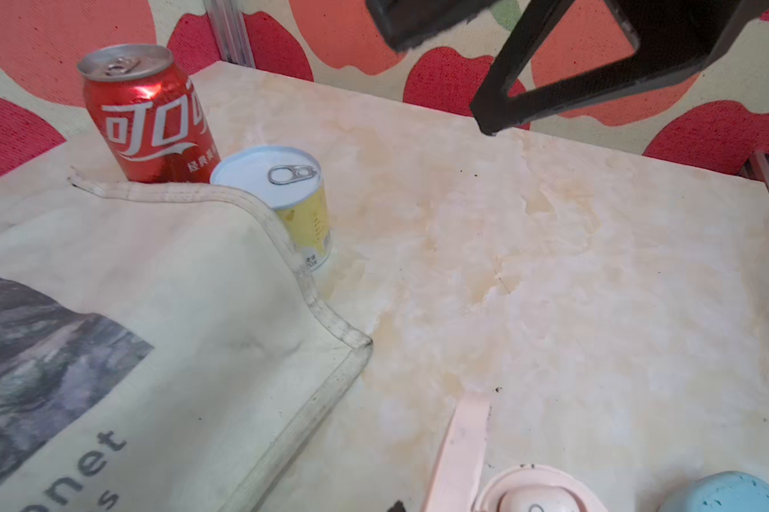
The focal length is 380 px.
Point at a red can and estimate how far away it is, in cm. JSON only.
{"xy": [138, 90], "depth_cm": 23.7}
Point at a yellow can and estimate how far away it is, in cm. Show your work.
Position in the image: (278, 174)
Edge pixels: (240, 152), (329, 226)
Size in the image = sqrt((329 - 240)^2 + (226 - 152)^2) = 116 px
Real size ≈ 8.3 cm
Depth = focal length * real size / size in the image = 380 * 8.3 / 116 = 27.2 cm
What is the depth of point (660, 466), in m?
0.219
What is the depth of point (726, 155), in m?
0.474
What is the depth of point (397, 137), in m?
0.439
